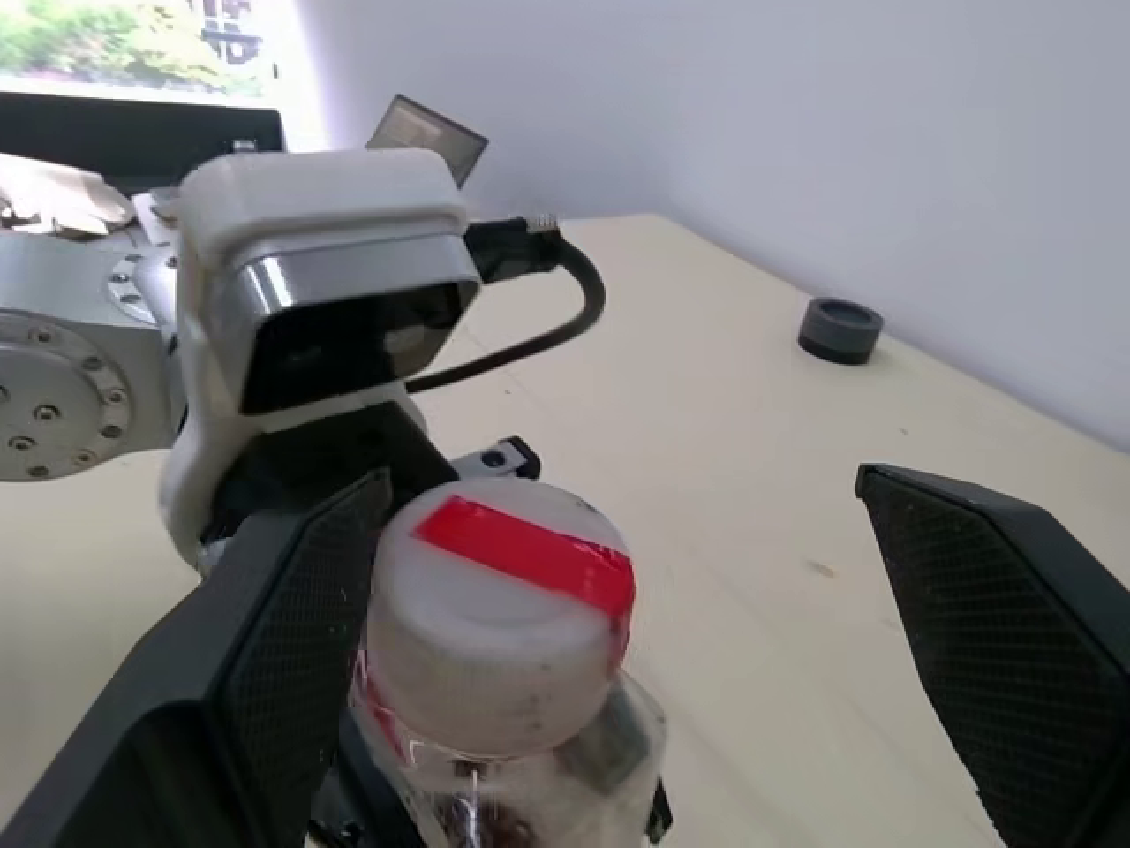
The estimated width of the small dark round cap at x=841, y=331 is 6.2 centimetres.
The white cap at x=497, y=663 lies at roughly 9.1 centimetres from the camera.
